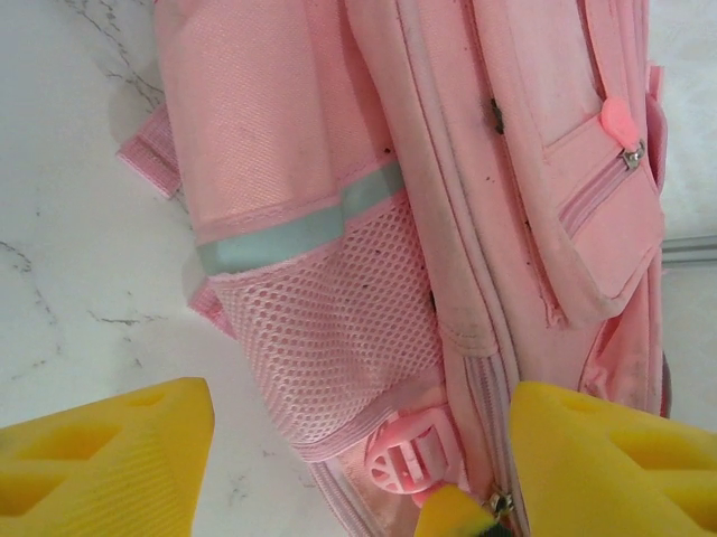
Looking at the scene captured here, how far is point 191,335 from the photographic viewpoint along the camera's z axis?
7.10 inches

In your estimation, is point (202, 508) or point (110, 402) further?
point (202, 508)

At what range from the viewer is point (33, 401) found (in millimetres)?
143

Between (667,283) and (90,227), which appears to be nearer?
(90,227)

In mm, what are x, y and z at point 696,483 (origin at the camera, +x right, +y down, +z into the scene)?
(45, 29, 57)

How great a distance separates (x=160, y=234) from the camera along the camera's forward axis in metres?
0.174

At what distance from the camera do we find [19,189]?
0.144m

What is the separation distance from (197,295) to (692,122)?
20.55 inches

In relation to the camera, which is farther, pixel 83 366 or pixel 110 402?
pixel 83 366

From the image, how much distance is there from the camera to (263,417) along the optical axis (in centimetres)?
20.2

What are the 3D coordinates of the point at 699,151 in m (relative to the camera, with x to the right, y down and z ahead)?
(0.385, -0.129, 0.488)

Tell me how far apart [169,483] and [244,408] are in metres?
0.123

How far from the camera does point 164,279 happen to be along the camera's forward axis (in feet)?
0.571

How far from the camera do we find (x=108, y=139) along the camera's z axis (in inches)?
6.41

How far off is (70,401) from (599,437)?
0.161 meters

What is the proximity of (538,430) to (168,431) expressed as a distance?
0.219ft

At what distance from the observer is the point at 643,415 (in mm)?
74

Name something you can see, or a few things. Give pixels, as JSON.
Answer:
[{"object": "backpack", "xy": [337, 168]}]
